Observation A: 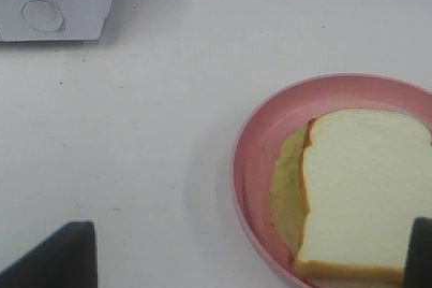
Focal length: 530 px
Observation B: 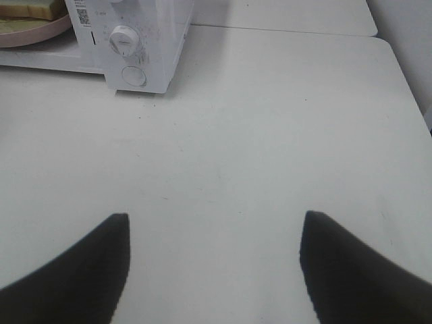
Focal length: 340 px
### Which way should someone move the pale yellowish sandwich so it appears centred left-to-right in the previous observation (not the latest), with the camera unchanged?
left

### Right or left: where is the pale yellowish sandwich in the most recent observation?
left

